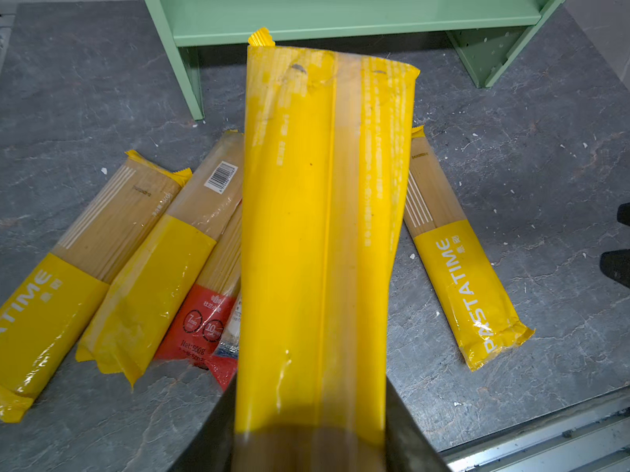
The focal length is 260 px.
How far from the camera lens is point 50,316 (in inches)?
10.28

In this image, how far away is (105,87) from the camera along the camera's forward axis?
382 millimetres

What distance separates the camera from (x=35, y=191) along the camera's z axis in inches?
12.73

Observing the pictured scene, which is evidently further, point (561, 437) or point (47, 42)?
point (47, 42)

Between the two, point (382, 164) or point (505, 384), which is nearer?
point (382, 164)

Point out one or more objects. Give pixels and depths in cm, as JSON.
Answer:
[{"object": "plain yellow bag", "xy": [313, 245], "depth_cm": 6.9}, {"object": "red bag", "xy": [211, 303], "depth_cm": 27.7}]

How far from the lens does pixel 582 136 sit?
1.551 feet

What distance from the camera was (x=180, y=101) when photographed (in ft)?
1.278

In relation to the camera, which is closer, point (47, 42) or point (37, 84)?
point (37, 84)

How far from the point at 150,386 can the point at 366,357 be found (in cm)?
30.5

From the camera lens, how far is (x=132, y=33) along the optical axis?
16.54 inches

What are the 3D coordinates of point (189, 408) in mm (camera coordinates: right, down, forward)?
(-129, 164, 277)

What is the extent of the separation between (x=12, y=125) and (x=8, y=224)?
14.3 cm

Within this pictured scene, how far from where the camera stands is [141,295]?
272 mm

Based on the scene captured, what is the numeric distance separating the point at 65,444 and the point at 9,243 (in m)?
0.218

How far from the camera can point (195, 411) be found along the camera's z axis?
276mm

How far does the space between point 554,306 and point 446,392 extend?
0.195m

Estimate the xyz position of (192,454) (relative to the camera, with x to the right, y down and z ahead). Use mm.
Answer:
(-28, 46, 62)
